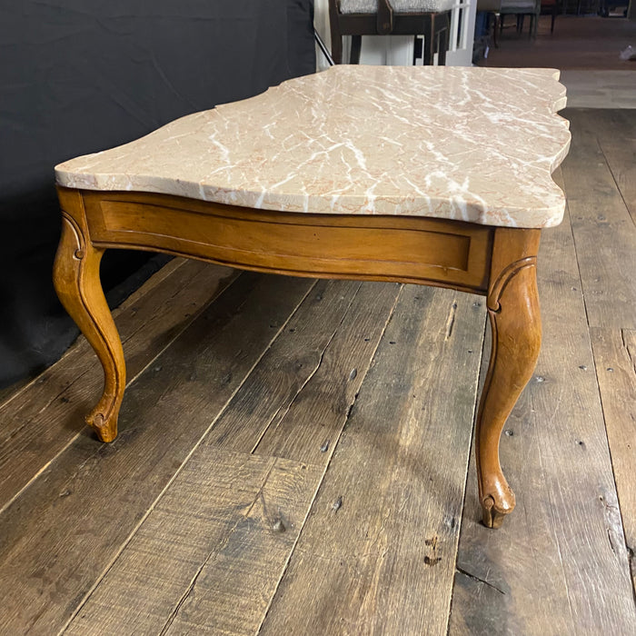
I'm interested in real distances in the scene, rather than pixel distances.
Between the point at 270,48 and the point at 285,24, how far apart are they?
191mm

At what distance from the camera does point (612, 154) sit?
2.53 m

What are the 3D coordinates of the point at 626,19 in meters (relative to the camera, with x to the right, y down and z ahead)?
(4.35, -4.21, 8.58)

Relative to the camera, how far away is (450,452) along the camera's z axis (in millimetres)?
997

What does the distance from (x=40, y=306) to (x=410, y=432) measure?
2.64 feet

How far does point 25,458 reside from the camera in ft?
3.31

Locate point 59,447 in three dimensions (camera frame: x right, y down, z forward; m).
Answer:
(-0.44, 0.22, 1.03)

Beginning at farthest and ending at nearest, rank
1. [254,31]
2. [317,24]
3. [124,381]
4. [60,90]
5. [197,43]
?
[317,24] → [254,31] → [197,43] → [60,90] → [124,381]

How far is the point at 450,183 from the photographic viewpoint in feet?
2.42

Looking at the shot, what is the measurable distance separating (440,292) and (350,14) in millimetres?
1581

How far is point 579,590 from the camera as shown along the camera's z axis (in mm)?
768

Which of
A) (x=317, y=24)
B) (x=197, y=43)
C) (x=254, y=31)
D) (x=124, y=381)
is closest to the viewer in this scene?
(x=124, y=381)

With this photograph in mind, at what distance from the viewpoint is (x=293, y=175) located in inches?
31.2

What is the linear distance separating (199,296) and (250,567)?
834 millimetres

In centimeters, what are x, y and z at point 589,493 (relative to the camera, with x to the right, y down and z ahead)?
(41, 26, 91)

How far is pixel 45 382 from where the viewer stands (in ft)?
3.97

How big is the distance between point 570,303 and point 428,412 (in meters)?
0.57

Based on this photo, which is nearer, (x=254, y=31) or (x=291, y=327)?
(x=291, y=327)

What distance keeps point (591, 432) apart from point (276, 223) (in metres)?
0.65

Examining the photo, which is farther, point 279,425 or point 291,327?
point 291,327

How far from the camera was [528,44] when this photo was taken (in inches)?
258

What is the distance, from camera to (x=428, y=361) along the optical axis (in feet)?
4.06

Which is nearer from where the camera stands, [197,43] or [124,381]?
[124,381]
